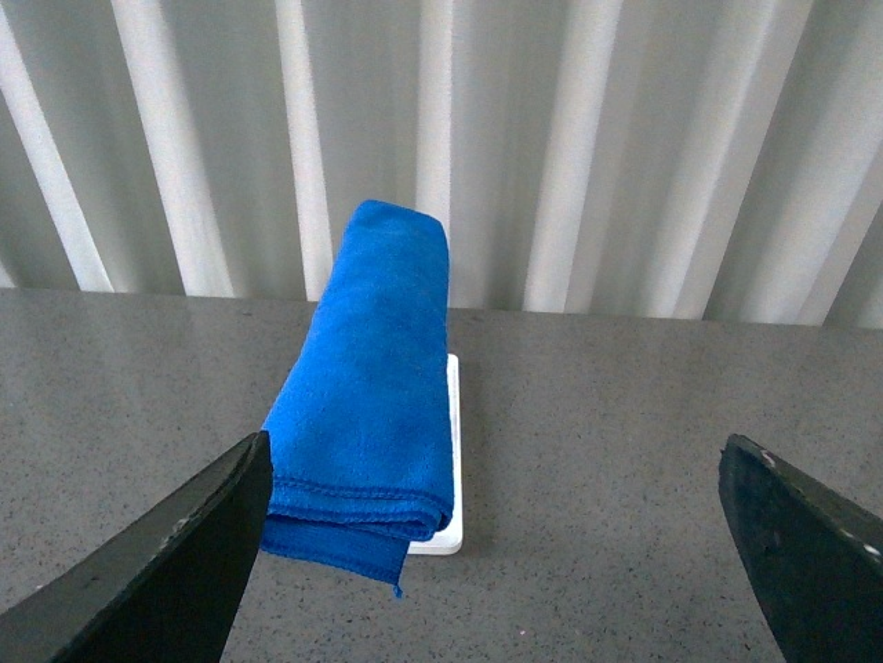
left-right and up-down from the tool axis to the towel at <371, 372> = Left: 5.0 centimetres, down: 11.1 centimetres.
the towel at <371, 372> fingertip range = 23.1 centimetres.
